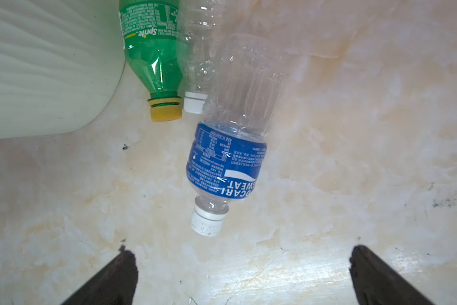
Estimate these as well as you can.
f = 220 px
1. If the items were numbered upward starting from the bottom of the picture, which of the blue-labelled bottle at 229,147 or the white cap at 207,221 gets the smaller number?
the white cap
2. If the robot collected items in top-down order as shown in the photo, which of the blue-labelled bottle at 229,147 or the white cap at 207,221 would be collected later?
the white cap
